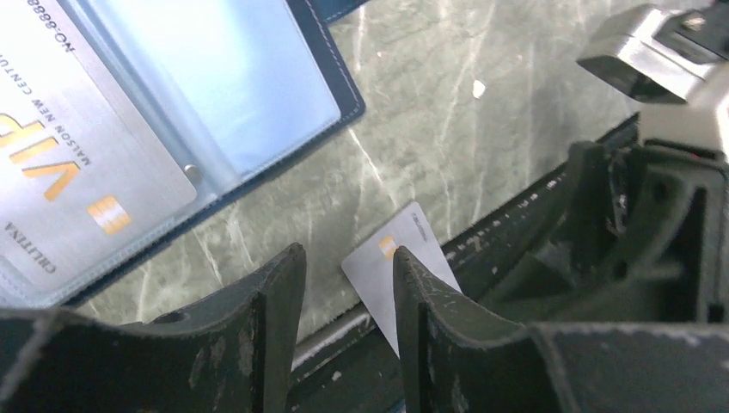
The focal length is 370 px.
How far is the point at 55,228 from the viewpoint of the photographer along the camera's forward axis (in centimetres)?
11.2

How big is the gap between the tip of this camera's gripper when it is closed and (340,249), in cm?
3.0

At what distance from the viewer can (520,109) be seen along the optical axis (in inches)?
9.29

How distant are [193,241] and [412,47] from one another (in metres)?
0.140

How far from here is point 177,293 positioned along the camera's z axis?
0.472 ft

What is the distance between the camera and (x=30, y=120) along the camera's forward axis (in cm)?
10.7

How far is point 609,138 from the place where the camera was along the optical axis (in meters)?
0.292

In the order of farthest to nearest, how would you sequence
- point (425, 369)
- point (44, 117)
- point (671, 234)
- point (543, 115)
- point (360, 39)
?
point (543, 115) > point (360, 39) > point (671, 234) > point (44, 117) > point (425, 369)

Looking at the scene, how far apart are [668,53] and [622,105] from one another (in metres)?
0.183

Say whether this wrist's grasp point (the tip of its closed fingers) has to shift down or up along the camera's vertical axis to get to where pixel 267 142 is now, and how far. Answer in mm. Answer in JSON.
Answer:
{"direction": "up", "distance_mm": 43}

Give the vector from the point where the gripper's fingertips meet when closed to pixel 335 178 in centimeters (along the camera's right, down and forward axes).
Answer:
(-0.7, -3.2, 2.5)

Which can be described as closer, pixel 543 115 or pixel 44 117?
pixel 44 117

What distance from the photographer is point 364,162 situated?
0.181m

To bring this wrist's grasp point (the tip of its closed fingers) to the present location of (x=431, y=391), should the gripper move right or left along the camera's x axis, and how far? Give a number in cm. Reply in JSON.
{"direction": "right", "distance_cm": 2.1}

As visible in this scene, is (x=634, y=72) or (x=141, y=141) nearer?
(x=141, y=141)

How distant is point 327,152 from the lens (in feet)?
0.562

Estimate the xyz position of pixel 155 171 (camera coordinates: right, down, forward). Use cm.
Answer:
(-7.1, -1.3, 12.6)

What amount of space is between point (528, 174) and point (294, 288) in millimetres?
180

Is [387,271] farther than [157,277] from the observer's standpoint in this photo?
Yes

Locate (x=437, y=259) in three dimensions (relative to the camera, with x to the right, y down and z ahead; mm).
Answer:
(41, 28, 209)

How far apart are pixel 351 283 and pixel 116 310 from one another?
0.320ft

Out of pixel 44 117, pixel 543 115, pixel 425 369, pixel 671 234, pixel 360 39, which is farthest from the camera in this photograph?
pixel 543 115

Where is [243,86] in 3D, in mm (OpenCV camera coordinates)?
(-44, -45, 136)

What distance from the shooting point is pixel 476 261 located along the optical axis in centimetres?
22.6

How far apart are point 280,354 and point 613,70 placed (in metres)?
0.176

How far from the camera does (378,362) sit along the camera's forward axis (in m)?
0.195

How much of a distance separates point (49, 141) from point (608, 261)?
203mm
